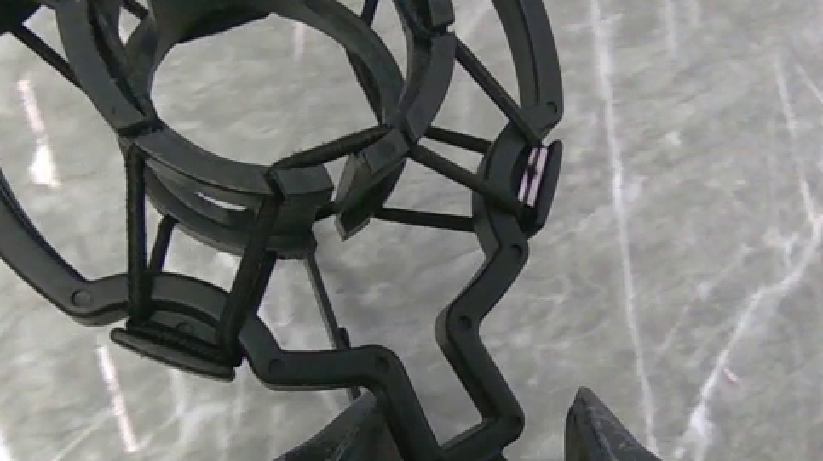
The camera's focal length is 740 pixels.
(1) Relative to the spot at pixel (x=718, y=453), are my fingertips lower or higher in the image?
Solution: The fingertips are higher in the image.
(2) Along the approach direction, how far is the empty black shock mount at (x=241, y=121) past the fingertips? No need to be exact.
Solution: About 0.17 metres along the axis.
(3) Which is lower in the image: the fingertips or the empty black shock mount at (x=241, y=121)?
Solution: The fingertips are lower in the image.
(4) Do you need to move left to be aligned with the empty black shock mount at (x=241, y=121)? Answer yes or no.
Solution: Yes
